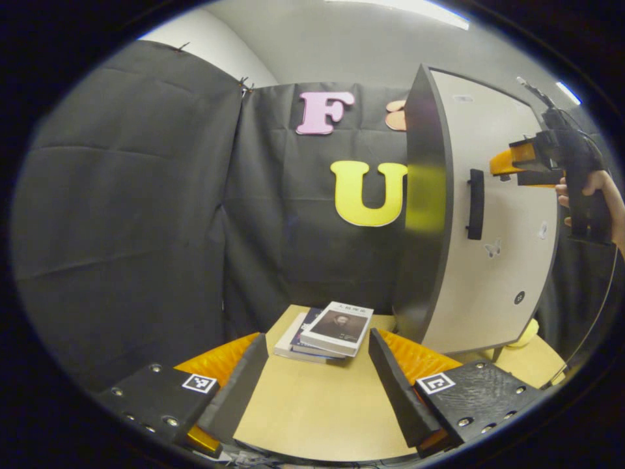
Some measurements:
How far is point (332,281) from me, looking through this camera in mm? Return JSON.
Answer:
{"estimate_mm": 891}
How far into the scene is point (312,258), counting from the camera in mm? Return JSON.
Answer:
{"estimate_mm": 898}
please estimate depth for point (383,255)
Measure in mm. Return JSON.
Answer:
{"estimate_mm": 830}
